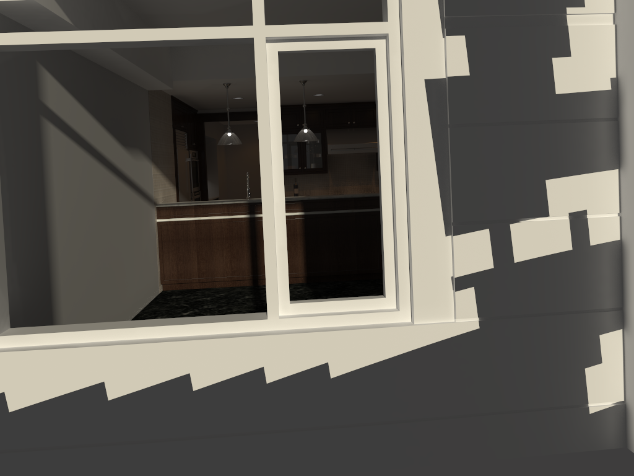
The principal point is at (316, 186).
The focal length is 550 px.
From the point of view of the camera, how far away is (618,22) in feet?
9.87

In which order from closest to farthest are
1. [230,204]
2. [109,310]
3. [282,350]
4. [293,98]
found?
[282,350], [109,310], [230,204], [293,98]

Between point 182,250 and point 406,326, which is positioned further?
point 182,250

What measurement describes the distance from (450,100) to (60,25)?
259 cm

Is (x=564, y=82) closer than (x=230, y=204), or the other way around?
(x=564, y=82)

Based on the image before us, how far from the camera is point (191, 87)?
7251mm

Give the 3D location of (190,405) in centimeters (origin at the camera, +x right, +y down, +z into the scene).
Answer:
(-68, 117, 292)

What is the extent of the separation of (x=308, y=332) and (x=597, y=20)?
2.35m

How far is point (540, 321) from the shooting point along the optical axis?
305 cm

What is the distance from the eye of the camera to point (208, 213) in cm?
681

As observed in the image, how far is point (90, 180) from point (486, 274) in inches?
131

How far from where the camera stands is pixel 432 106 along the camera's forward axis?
9.77 feet

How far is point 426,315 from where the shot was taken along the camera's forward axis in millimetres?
3015

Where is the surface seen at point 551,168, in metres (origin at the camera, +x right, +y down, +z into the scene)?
(1.30, -0.10, 3.02)

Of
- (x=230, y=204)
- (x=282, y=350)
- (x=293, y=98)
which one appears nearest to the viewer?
(x=282, y=350)

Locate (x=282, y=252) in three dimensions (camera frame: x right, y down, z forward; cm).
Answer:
(-19, 37, 307)

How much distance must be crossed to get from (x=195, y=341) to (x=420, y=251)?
1306 millimetres

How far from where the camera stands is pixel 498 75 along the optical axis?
117 inches

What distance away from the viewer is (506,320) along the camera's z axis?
3033 mm

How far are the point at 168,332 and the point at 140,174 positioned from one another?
3527 millimetres

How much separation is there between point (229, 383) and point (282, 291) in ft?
1.83

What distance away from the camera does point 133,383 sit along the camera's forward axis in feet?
9.49

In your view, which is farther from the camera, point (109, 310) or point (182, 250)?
point (182, 250)
